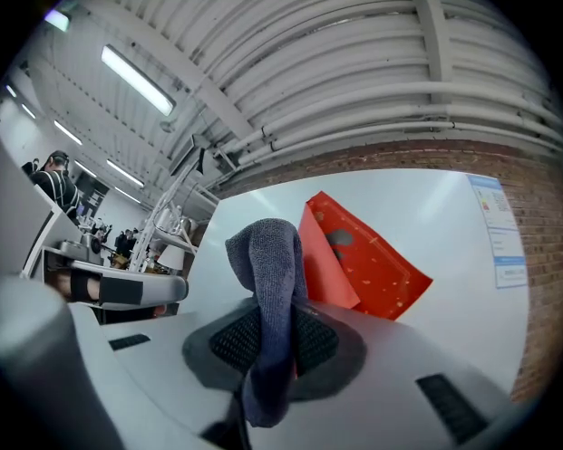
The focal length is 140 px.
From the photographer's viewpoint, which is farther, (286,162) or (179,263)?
(286,162)

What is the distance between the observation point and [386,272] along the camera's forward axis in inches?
3.55

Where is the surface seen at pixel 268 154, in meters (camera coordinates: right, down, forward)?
(-0.122, -0.694, 1.265)

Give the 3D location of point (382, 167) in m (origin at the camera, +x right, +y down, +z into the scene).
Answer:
(0.704, -0.410, 0.806)

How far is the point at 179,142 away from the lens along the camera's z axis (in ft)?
5.726

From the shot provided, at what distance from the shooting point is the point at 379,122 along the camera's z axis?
29.75 inches

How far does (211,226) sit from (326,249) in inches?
10.01

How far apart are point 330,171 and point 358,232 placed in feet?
3.467

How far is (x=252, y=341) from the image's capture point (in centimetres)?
7.6

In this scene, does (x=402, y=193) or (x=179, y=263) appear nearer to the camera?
(x=402, y=193)

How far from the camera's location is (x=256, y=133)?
1.107 metres

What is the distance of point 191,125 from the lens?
145.2 centimetres

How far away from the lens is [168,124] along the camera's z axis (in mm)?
1047

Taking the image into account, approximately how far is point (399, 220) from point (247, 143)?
1.409m

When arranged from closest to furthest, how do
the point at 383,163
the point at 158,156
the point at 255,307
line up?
the point at 255,307, the point at 383,163, the point at 158,156

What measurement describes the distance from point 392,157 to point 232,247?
1195 mm

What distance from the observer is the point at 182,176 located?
0.891 metres

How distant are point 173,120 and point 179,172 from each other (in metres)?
1.122

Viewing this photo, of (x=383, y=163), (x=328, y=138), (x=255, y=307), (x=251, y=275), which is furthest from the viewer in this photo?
(x=328, y=138)

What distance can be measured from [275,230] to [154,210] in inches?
80.02

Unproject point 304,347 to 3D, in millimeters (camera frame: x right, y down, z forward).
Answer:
(16, 85, 75)

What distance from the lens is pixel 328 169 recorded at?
1053 mm

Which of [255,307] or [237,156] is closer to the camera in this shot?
[255,307]
